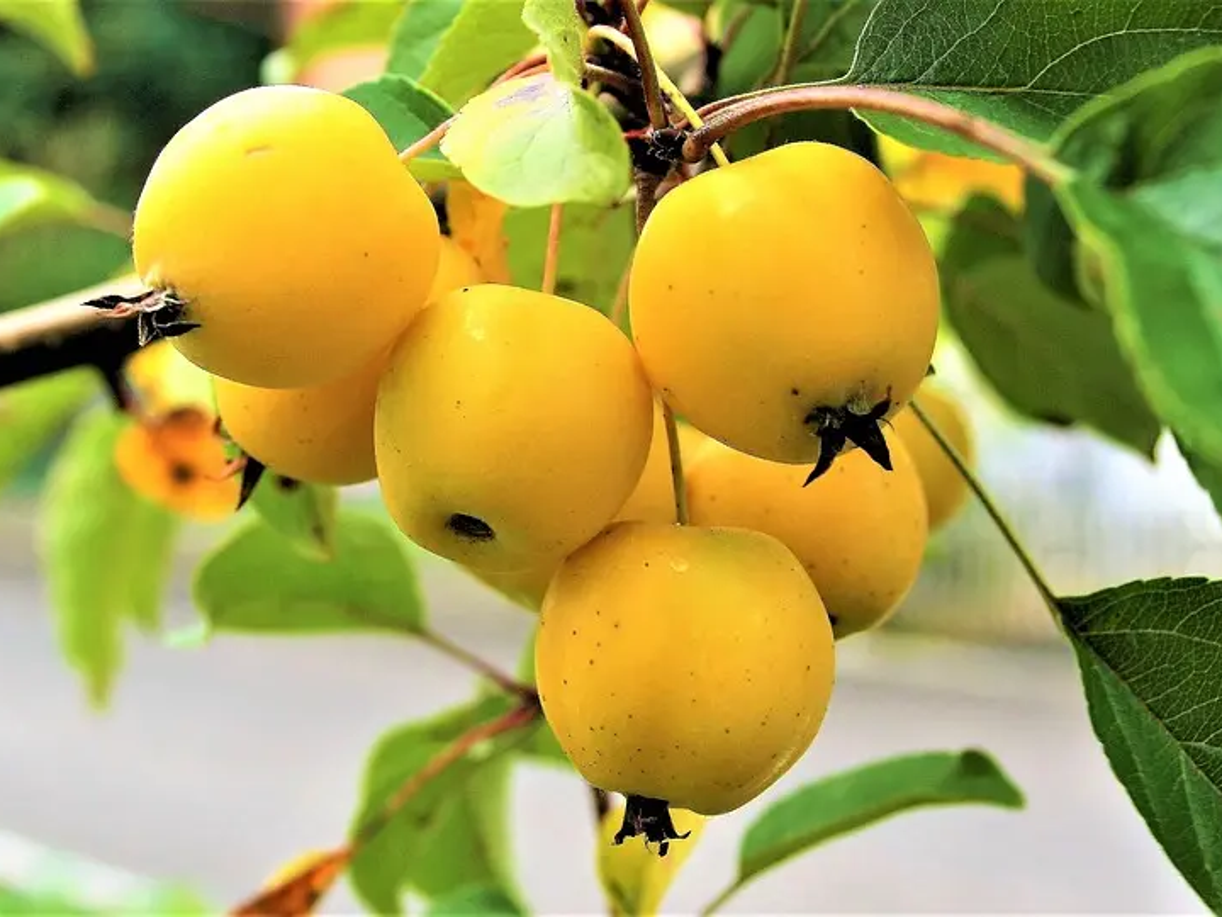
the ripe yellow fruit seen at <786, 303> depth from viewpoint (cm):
16
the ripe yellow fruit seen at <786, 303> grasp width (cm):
3
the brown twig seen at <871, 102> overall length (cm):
3
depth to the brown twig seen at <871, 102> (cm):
16
